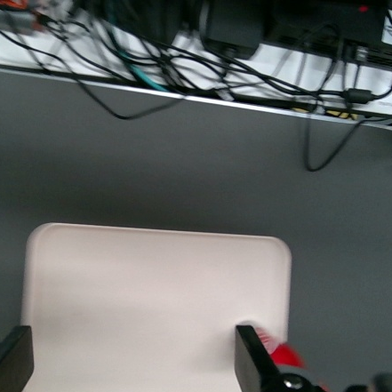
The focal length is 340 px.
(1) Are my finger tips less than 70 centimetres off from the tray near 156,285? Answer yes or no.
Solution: yes
